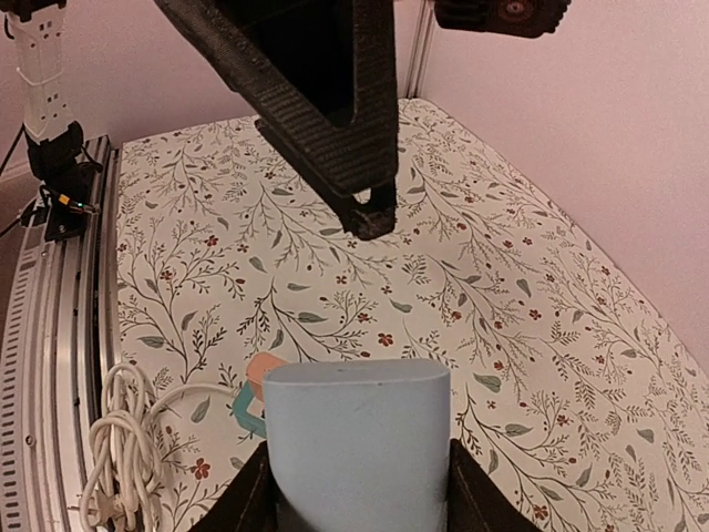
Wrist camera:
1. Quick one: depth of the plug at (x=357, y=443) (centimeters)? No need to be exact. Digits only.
7
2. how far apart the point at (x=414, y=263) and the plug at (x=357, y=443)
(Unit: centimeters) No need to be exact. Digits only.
42
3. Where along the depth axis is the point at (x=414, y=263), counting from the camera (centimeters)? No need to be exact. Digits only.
48
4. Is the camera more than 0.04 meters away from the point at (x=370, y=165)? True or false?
true
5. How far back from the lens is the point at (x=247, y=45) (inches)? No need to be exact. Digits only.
3
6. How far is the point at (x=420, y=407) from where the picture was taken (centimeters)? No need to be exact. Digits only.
7
